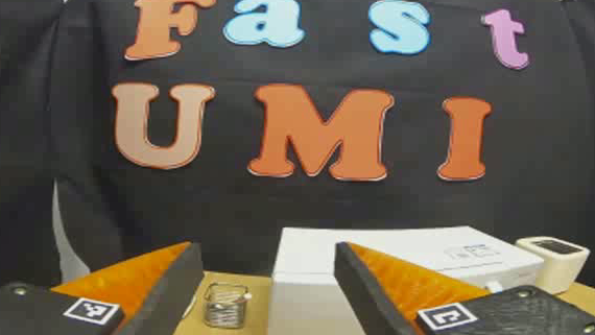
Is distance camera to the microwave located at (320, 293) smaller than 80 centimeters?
Yes
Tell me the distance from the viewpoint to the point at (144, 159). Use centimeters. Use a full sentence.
The point at (144, 159) is at a depth of 91.8 centimeters.
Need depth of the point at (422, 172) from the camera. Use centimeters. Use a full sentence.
From where the picture was taken, the point at (422, 172) is about 87.5 centimeters away.
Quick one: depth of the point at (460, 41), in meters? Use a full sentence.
From the viewpoint of this photo, the point at (460, 41) is 0.900 meters away.
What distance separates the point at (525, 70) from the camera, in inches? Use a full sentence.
The point at (525, 70) has a depth from the camera of 32.7 inches.
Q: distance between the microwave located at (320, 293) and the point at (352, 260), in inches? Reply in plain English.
Straight-line distance, the microwave located at (320, 293) to the point at (352, 260): 12.1 inches.
